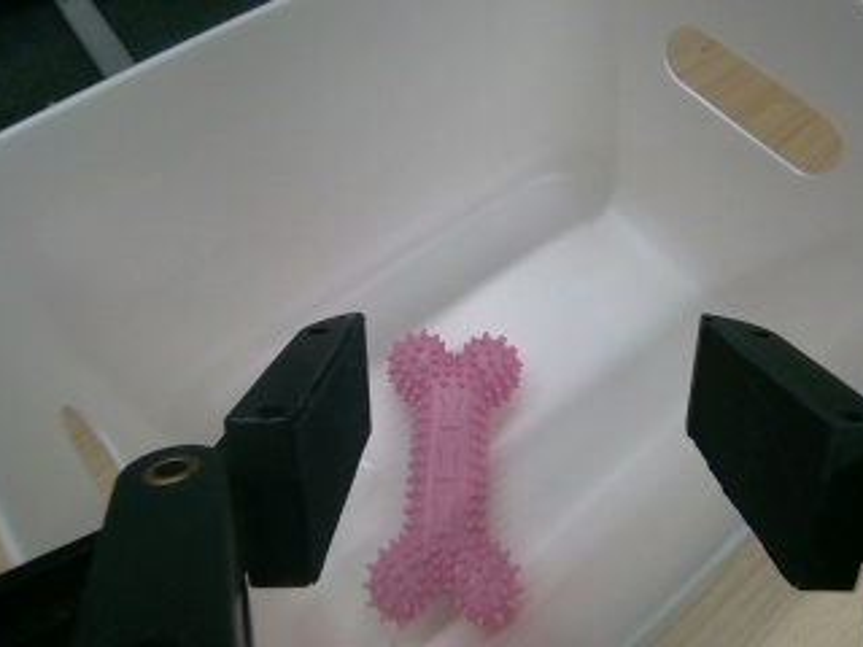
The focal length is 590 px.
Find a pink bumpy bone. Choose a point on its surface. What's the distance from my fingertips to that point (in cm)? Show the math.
Where the fingertips would meet: pixel (524, 362), depth ≈ 11.4 cm
Pink bumpy bone: pixel (443, 559), depth ≈ 21.4 cm
Forward = object depth - fingertip depth = 21.4 - 11.4 = 10.0 cm
Right of the fingertips ≈ -2.1 cm
Down from the fingertips ≈ 7.9 cm
Total distance = √(forward² + right² + down²) = √(10.0² + (-2.1)² + 7.9²) = 12.9 cm
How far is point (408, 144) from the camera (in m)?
0.251
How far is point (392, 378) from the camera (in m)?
0.252
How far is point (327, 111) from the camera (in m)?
0.212
